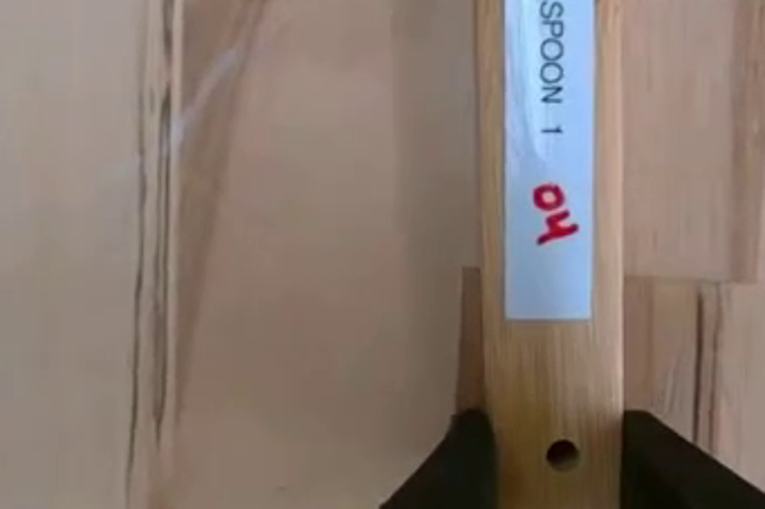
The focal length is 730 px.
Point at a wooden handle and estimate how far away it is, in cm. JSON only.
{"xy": [548, 32], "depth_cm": 9.4}
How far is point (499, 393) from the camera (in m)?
0.098
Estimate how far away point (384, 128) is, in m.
0.100
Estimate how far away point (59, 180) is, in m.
0.102
